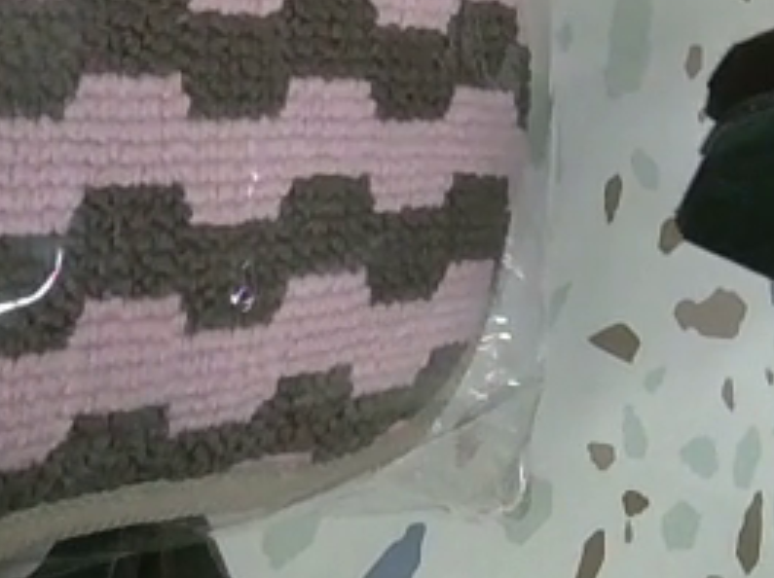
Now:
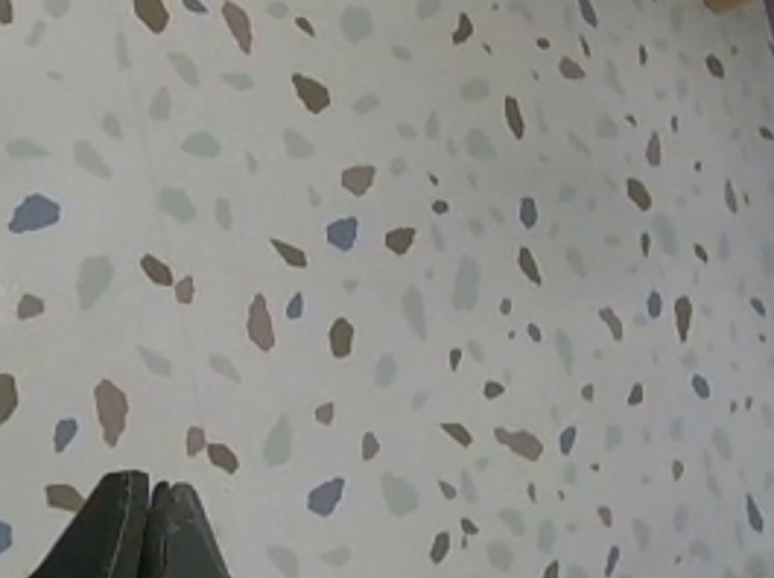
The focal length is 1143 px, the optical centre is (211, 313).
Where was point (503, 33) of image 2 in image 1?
out of view
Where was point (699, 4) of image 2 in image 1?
out of view
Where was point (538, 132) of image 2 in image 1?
out of view
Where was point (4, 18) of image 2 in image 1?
out of view
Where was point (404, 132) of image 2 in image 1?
out of view
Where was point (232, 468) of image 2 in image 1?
out of view
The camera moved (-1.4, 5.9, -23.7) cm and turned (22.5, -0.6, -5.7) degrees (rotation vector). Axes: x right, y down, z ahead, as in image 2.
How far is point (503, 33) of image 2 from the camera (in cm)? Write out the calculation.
In image 1: out of view, so can't triangulate
Estimated depth ≈ 53.6 cm
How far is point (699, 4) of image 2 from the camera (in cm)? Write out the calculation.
In image 1: out of view, so can't triangulate
Estimated depth ≈ 66.1 cm
